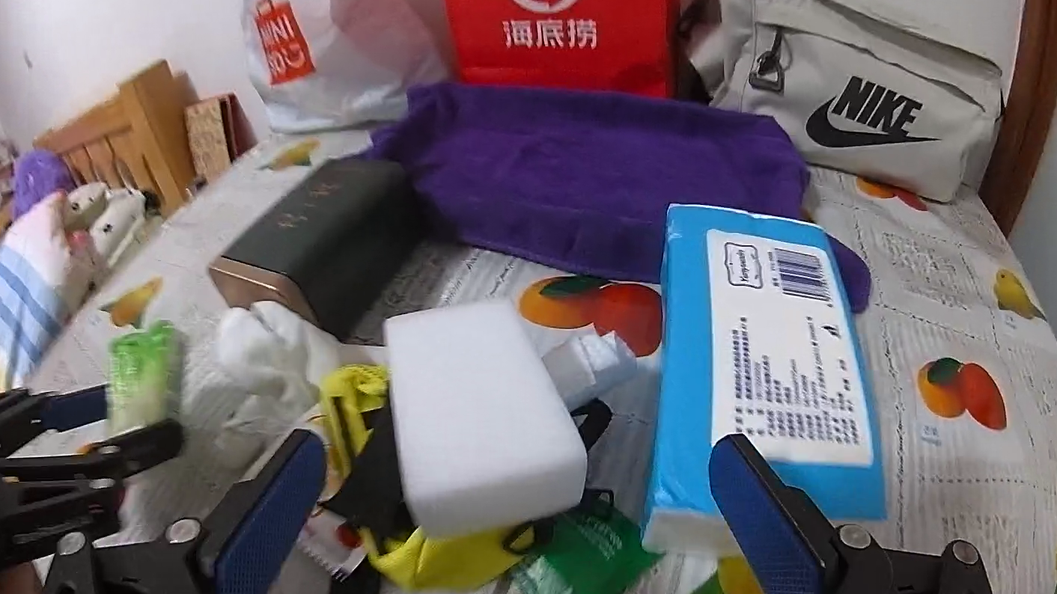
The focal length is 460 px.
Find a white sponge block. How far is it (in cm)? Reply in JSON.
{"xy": [489, 448], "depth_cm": 12.2}
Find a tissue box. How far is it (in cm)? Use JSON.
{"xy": [763, 354], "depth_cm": 15.2}
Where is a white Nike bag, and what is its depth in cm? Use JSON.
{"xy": [872, 93], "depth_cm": 28.6}
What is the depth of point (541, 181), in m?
0.35
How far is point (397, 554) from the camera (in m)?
0.13
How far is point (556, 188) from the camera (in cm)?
34.0
